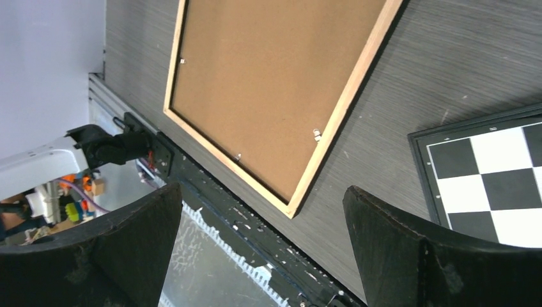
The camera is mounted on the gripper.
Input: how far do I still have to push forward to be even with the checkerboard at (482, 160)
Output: 0.07 m
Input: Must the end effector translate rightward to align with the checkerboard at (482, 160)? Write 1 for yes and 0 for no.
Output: 1
